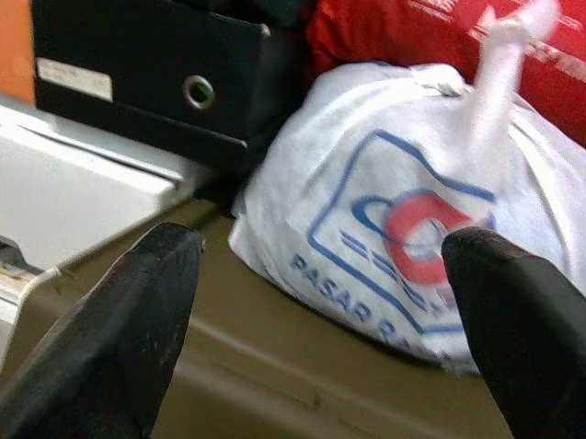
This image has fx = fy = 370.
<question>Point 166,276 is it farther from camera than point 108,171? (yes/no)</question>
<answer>no</answer>
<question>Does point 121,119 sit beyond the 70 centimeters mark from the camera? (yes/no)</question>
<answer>no</answer>
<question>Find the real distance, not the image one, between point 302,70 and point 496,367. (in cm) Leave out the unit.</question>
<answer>37.6</answer>
